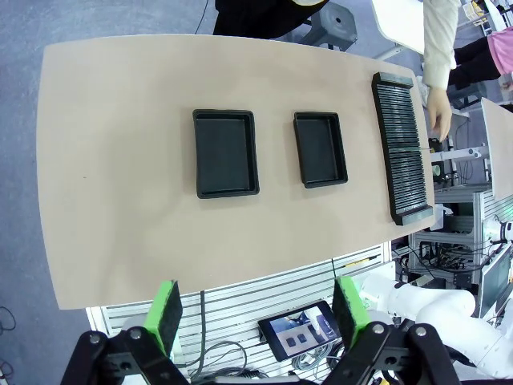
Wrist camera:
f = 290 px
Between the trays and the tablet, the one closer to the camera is the trays.
